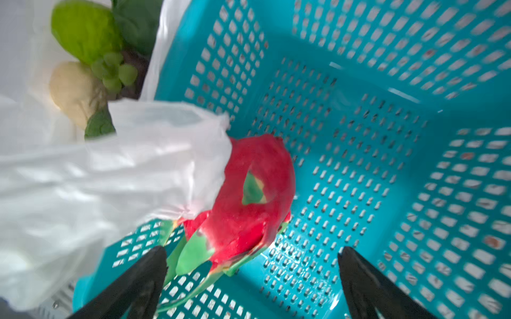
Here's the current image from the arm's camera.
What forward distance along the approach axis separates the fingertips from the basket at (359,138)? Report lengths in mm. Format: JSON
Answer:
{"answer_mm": 120}
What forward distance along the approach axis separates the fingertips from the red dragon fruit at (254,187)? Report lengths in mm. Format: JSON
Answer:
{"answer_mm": 44}
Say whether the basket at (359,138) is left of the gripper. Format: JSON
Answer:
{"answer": false}
